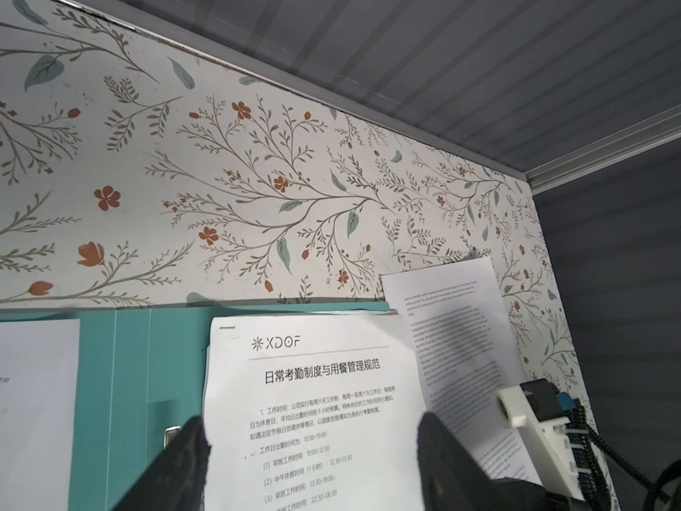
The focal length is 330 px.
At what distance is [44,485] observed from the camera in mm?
170

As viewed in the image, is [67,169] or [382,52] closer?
[67,169]

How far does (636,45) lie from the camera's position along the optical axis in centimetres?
43.3

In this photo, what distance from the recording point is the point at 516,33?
0.387 metres

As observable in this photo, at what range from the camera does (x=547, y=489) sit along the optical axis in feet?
0.991

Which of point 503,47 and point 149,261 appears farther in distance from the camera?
point 503,47

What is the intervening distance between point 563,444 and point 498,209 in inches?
14.46

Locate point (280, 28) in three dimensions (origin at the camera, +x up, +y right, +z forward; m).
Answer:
(0.223, -0.065, 0.336)

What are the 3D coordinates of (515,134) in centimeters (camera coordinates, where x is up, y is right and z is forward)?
(19.7, 30.0, 59.8)

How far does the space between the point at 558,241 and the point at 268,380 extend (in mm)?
693

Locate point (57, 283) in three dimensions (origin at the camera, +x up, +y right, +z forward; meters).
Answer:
(-0.016, -0.178, 0.192)

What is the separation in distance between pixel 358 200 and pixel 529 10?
0.257 m

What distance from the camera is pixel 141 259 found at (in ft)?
0.740

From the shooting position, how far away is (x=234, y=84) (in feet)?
1.017

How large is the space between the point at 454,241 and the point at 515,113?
22.6 cm

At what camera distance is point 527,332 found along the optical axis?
53.8 centimetres

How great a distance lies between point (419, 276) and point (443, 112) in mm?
253

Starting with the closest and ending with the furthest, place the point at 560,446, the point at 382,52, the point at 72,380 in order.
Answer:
the point at 72,380 → the point at 560,446 → the point at 382,52

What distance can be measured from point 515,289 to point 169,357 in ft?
1.685

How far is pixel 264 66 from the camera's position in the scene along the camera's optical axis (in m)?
0.358

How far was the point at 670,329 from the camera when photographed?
59.2cm

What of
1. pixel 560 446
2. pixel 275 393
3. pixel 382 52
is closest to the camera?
pixel 275 393
